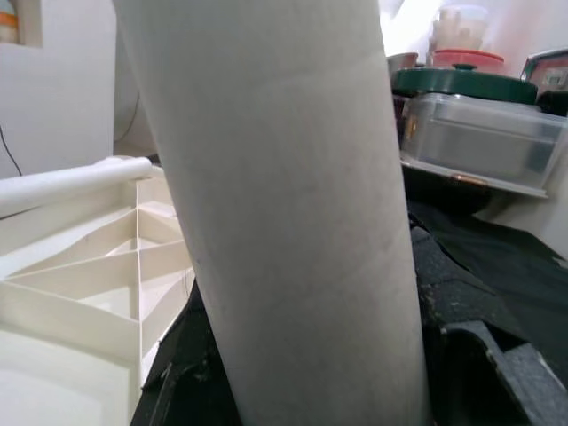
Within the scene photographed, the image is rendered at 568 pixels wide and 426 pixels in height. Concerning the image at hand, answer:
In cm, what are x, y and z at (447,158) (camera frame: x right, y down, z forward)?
(33.0, -9.9, 73.3)

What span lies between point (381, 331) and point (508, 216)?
2.954 feet

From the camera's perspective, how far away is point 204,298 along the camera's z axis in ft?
0.197

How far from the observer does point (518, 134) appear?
0.695 meters

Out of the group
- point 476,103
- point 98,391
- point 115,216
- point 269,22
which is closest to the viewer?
point 269,22

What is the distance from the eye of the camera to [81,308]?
233 mm

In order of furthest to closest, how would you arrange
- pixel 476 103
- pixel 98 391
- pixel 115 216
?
pixel 476 103 > pixel 115 216 > pixel 98 391

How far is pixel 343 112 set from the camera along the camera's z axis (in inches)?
2.20

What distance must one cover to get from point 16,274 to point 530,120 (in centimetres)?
80.9

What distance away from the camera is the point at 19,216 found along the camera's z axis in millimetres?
333

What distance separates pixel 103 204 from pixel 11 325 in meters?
0.209

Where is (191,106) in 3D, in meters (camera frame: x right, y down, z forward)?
(-0.014, -0.015, 0.055)

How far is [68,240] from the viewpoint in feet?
1.116

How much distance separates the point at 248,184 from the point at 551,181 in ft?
2.812

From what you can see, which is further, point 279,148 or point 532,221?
point 532,221

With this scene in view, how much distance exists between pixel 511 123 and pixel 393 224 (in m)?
0.773

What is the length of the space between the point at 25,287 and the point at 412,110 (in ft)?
2.746

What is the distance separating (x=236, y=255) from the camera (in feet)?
0.184

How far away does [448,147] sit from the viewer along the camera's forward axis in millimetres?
727

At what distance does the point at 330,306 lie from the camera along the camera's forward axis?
0.053 meters

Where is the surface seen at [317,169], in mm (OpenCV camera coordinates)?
(5, -6, 55)

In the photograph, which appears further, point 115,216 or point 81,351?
point 115,216

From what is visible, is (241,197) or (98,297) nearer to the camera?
(241,197)
